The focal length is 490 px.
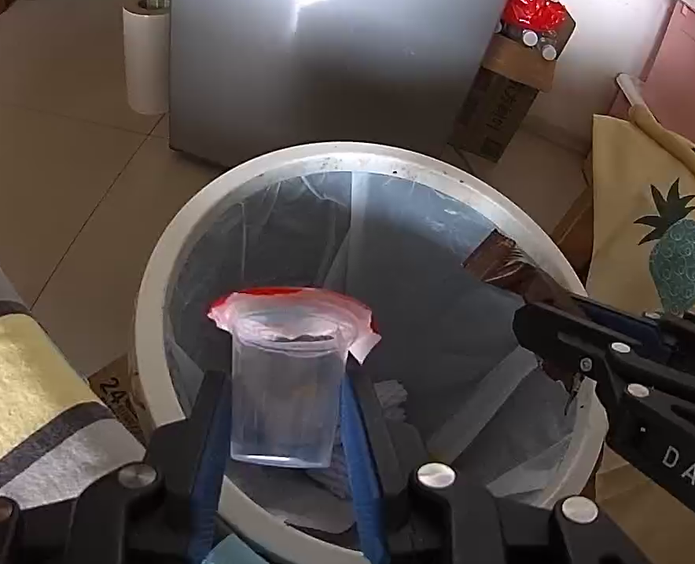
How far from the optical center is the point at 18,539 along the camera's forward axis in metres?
0.056

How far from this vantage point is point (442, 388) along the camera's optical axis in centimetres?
35.0

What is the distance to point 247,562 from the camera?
118 mm

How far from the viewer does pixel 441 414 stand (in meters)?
0.346

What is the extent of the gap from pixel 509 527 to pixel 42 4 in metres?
1.801

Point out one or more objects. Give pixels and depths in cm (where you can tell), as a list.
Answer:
- clear plastic cup (281,393)
- pineapple-print cloth (675,254): 43.8 cm
- white round trash bin (164,260): 21.1 cm

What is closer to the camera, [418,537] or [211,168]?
[418,537]

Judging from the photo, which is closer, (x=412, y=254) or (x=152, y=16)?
(x=412, y=254)

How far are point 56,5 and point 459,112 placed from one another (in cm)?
139.6

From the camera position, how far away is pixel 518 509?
0.078m

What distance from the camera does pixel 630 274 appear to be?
0.496m

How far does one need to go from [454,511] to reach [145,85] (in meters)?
1.025

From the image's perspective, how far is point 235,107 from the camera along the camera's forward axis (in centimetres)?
75.0

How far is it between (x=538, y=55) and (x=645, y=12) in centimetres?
41.8

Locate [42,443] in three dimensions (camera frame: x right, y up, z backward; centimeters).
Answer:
(-8.6, -4.8, -11.4)

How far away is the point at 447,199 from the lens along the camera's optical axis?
301 mm

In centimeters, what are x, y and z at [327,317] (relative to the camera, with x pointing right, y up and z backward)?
(-0.5, -1.0, -12.9)

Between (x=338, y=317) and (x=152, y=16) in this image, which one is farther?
(x=152, y=16)
